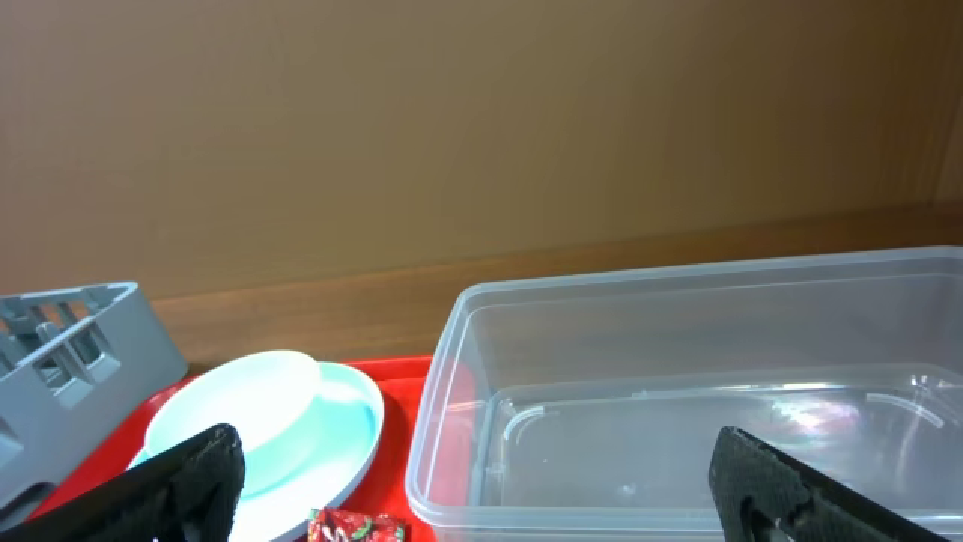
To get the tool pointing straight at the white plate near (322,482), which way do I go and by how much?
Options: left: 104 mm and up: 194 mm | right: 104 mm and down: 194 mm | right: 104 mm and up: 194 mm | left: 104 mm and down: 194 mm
left: 104 mm and down: 194 mm
